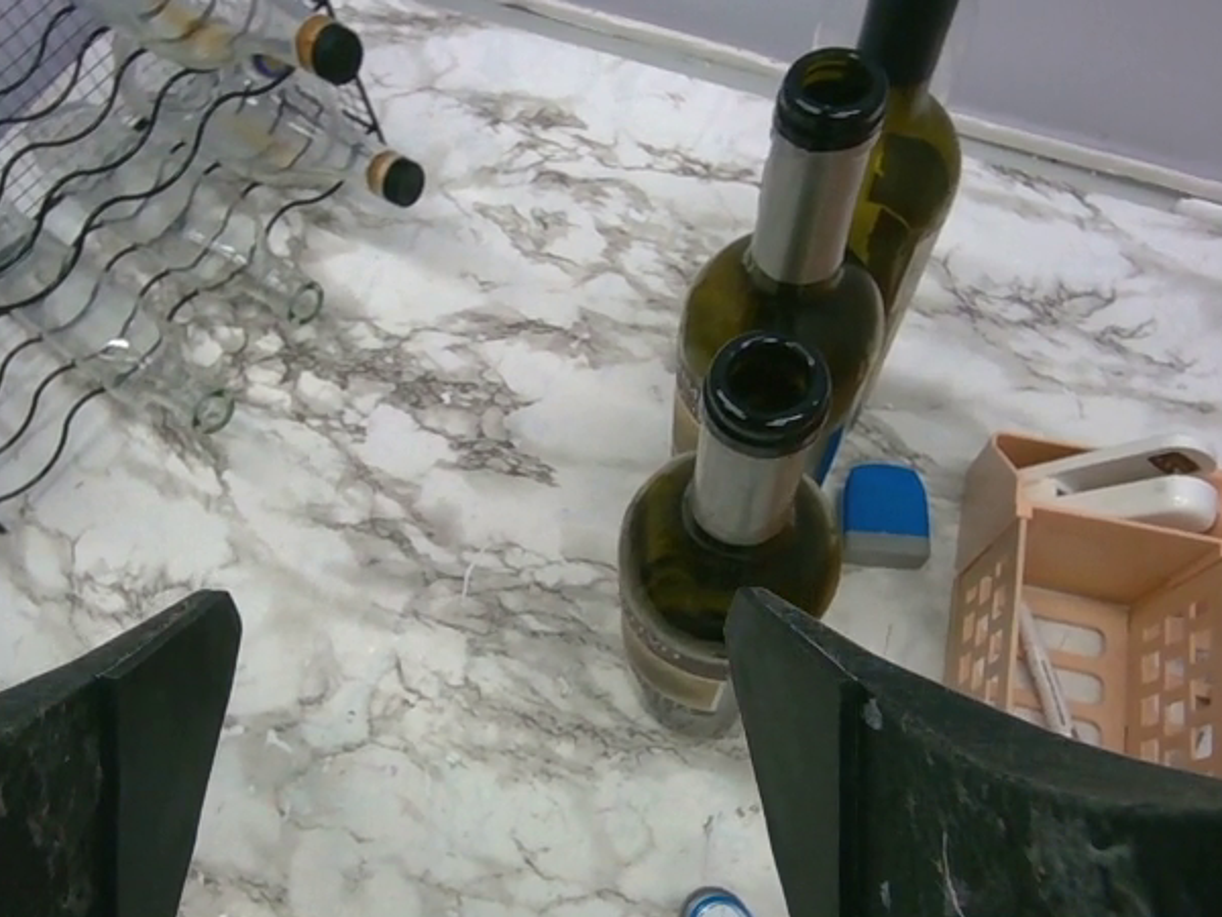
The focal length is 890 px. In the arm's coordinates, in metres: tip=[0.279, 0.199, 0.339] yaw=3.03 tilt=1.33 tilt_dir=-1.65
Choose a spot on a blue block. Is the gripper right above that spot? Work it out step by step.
Blue block: pixel (886, 508)
Spot straight below the gripper: (594, 820)
Gap right in the image ≈ 0.160 m
Gap up in the image ≈ 0.148 m
Image right, in the arm's axes = (cos(yaw), sin(yaw)) = (cos(3.03), sin(3.03)) = (-0.994, 0.111)
Image up, in the arm's axes = (-sin(yaw), cos(yaw)) = (-0.111, -0.994)
Move = gap right * image right + gap up * image up = 0.160 * (-0.994, 0.111) + 0.148 * (-0.111, -0.994) = (-0.175, -0.129) m
New position = tip + move = (0.279, 0.199) + (-0.175, -0.129) = (0.104, 0.070) m
Distance to move = sqrt((-0.175)^2 + (-0.129)^2) = 0.217 m
Lined up (within 0.02 m)? 0.217 >= 0.02, so no
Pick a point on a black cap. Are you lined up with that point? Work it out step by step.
Black cap: pixel (766, 386)
Spot straight below the gripper: (594, 820)
Gap right in the image ≈ 0.058 m
Gap up in the image ≈ 0.061 m
Image right, in the arm's axes = (cos(yaw), sin(yaw)) = (cos(3.03), sin(3.03)) = (-0.994, 0.111)
Image up, in the arm's axes = (-sin(yaw), cos(yaw)) = (-0.111, -0.994)
Move = gap right * image right + gap up * image up = 0.058 * (-0.994, 0.111) + 0.061 * (-0.111, -0.994) = (-0.064, -0.054) m
New position = tip + move = (0.279, 0.199) + (-0.064, -0.054) = (0.215, 0.145) m
Distance to move = sqrt((-0.064)^2 + (-0.054)^2) = 0.084 m
Lined up (within 0.02 m)? 0.084 >= 0.02, so no
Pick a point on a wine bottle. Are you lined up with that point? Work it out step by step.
Wine bottle: pixel (724, 530)
Spot straight below the gripper: (594, 820)
Gap right in the image ≈ 0.052 m
Gap up in the image ≈ 0.052 m
Image right, in the arm's axes = (cos(yaw), sin(yaw)) = (cos(3.03), sin(3.03)) = (-0.994, 0.111)
Image up, in the arm's axes = (-sin(yaw), cos(yaw)) = (-0.111, -0.994)
Move = gap right * image right + gap up * image up = 0.052 * (-0.994, 0.111) + 0.052 * (-0.111, -0.994) = (-0.057, -0.046) m
New position = tip + move = (0.279, 0.199) + (-0.057, -0.046) = (0.222, 0.153) m
Distance to move = sqrt((-0.057)^2 + (-0.046)^2) = 0.073 m
Lined up (within 0.02 m)? 0.073 >= 0.02, so no
